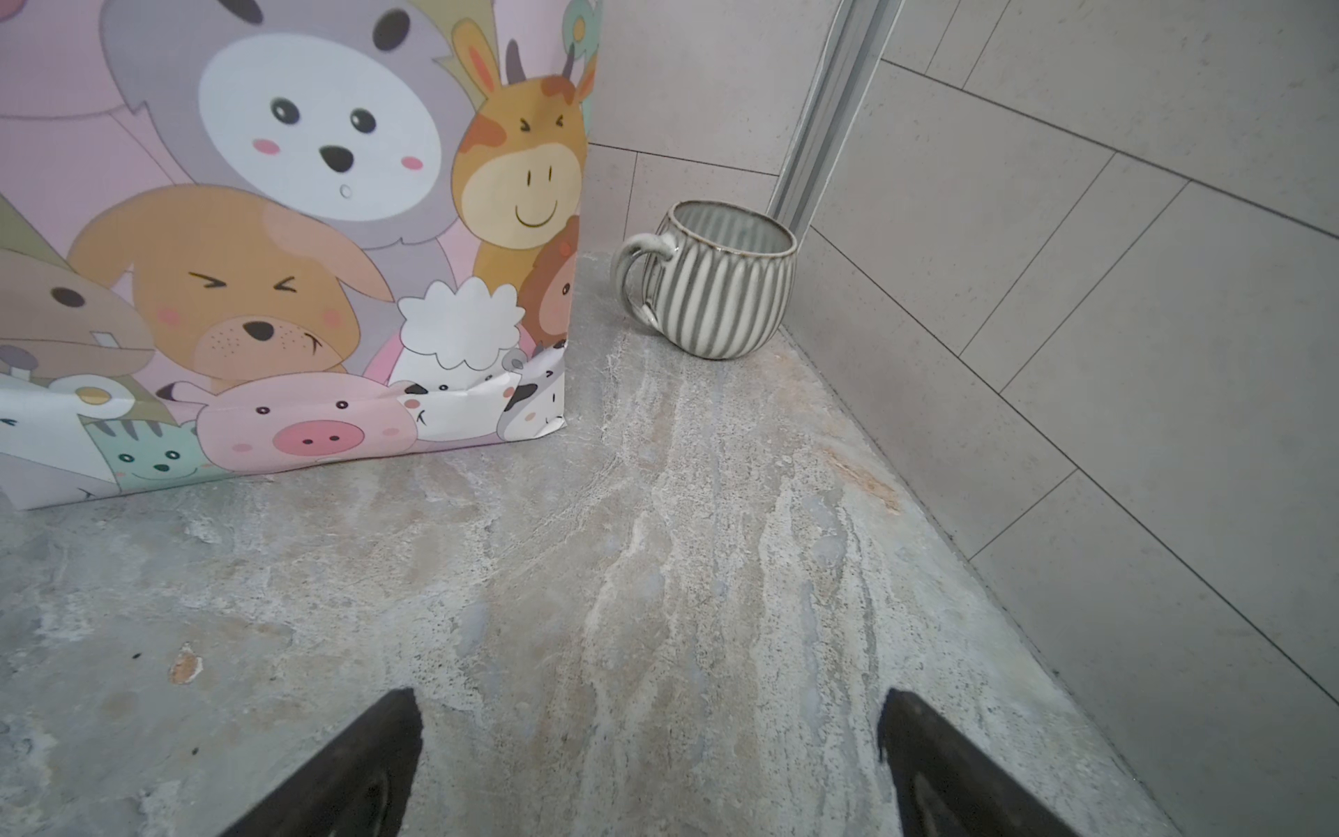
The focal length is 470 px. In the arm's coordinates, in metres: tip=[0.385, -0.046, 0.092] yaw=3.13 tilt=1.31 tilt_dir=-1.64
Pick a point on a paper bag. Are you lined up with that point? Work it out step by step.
Paper bag: pixel (253, 253)
Where the gripper would land if lowered vertically: (591, 822)
Gap right in the image: about -0.119 m
Gap up in the image: about 0.104 m
Image right, in the arm's axes = (cos(yaw), sin(yaw)) = (cos(3.13), sin(3.13)) = (-1.000, 0.012)
Image up, in the arm's axes = (-sin(yaw), cos(yaw)) = (-0.012, -1.000)
Move = gap right * image right + gap up * image up = -0.119 * (-1.000, 0.012) + 0.104 * (-0.012, -1.000) = (0.118, -0.105) m
Target = tip + move = (0.385, -0.046) + (0.118, -0.105) = (0.503, -0.151) m
Distance to move = sqrt(0.118^2 + (-0.105)^2) = 0.158 m
Lined up (within 0.02 m)? 0.158 >= 0.02, so no
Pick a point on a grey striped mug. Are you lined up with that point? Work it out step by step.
Grey striped mug: pixel (713, 283)
Where the gripper would land if lowered vertically: (591, 822)
Gap right in the image: about 0.048 m
Gap up in the image: about 0.237 m
Image right, in the arm's axes = (cos(yaw), sin(yaw)) = (cos(3.13), sin(3.13)) = (-1.000, 0.012)
Image up, in the arm's axes = (-sin(yaw), cos(yaw)) = (-0.012, -1.000)
Move = gap right * image right + gap up * image up = 0.048 * (-1.000, 0.012) + 0.237 * (-0.012, -1.000) = (-0.051, -0.236) m
Target = tip + move = (0.385, -0.046) + (-0.051, -0.236) = (0.334, -0.282) m
Distance to move = sqrt((-0.051)^2 + (-0.236)^2) = 0.241 m
Lined up (within 0.02 m)? 0.241 >= 0.02, so no
